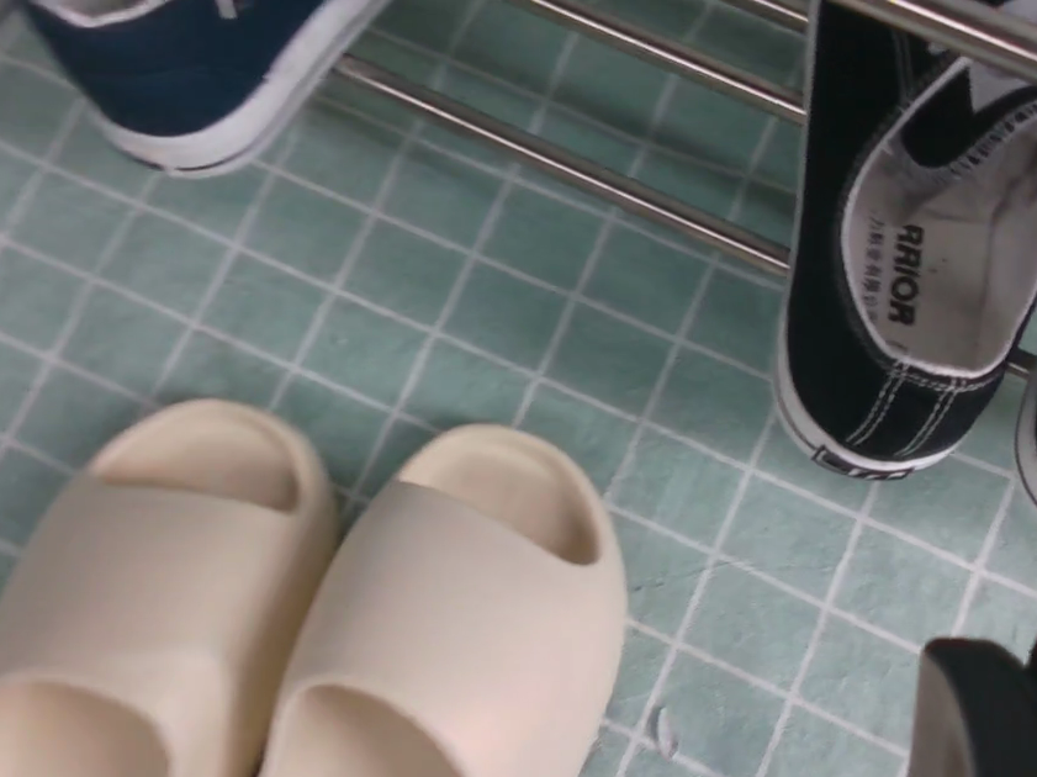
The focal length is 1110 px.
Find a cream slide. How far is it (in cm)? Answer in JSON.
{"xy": [449, 680], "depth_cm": 36.5}
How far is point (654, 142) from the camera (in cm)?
49.2
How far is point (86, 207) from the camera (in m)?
0.499
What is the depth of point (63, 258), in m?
0.493
